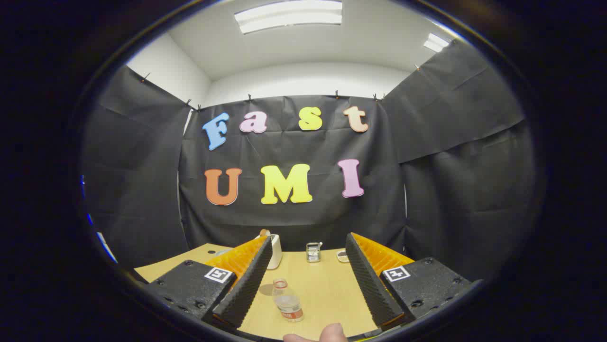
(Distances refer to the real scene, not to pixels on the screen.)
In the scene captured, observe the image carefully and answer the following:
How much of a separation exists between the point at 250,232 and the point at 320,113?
3.813 ft

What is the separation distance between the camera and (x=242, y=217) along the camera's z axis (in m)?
0.987

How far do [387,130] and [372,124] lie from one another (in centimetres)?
14.1

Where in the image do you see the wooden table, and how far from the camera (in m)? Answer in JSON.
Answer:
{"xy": [327, 289], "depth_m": 0.406}

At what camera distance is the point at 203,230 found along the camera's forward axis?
99.7 centimetres

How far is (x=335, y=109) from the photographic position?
46.19 inches

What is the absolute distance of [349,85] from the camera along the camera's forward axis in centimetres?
142.5

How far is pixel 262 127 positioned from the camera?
114.7 cm

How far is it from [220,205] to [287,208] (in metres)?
0.529

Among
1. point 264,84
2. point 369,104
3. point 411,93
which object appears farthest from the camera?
point 264,84

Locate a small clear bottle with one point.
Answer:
[287, 300]

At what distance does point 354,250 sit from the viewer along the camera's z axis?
120 millimetres

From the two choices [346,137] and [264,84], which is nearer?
[346,137]

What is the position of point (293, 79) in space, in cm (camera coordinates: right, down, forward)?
(-17.7, -135.1, 151.9)

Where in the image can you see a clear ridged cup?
(313, 251)

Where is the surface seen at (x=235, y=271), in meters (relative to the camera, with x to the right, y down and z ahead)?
(-0.051, 0.078, 0.082)

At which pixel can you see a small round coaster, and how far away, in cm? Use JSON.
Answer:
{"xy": [342, 256], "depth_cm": 67.6}

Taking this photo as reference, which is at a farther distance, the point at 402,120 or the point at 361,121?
the point at 361,121

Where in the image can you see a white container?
(275, 251)

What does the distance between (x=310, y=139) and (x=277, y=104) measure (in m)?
0.505

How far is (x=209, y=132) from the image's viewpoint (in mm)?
1173

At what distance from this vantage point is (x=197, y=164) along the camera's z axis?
1111 millimetres
